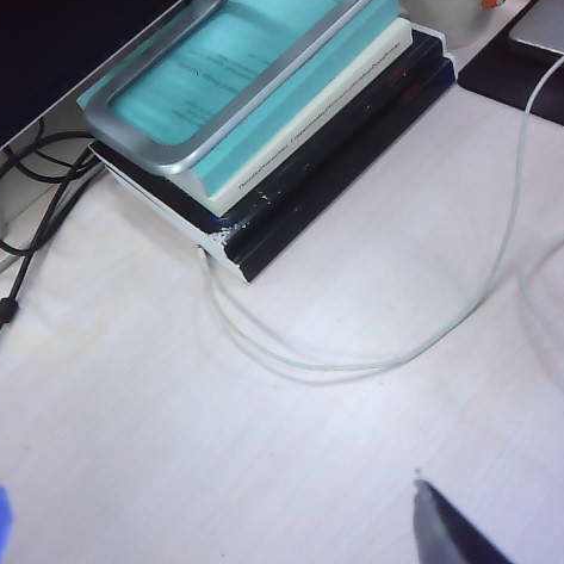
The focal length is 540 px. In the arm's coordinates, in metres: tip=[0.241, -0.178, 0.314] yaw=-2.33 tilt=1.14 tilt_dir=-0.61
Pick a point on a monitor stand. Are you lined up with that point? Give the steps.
Monitor stand: at (223, 75)
Where the gripper would land if lowered straight down: below the image
Error right in the image ≈ -0.084 m
Error up in the image ≈ 0.396 m
Image right, in the arm's axes = (cos(yaw), sin(yaw)) = (cos(-2.33), sin(-2.33)) = (-0.688, -0.725)
Image up, in the arm's axes = (-sin(yaw), cos(yaw)) = (0.725, -0.688)
Move = error right × image right + error up × image up = -0.084 × (-0.688, -0.725) + 0.396 × (0.725, -0.688) = (0.345, -0.212) m
Target = tip + move = (0.241, -0.178) + (0.345, -0.212) = (0.586, -0.390) m
Distance to move = √(0.345² + (-0.212)²) = 0.405 m
Lined up (within 0.02 m)? 0.405 ≥ 0.02, so no
